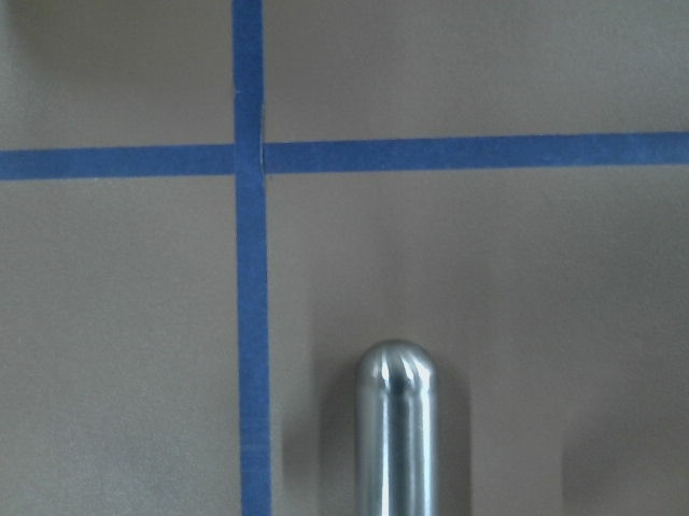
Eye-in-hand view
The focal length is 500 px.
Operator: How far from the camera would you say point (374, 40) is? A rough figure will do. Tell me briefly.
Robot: From the lens, point (374, 40) is about 0.16 m away.
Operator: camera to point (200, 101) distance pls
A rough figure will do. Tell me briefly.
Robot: Point (200, 101) appears at a camera distance of 0.16 m.
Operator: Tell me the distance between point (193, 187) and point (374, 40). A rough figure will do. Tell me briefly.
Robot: distance from point (193, 187) to point (374, 40) is roughly 0.07 m
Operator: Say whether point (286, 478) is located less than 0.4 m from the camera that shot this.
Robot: Yes
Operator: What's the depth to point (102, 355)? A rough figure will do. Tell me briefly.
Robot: Relative to the camera, point (102, 355) sits at a depth of 0.16 m.
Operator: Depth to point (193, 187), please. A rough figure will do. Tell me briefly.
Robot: From the viewpoint of this photo, point (193, 187) is 0.16 m away.
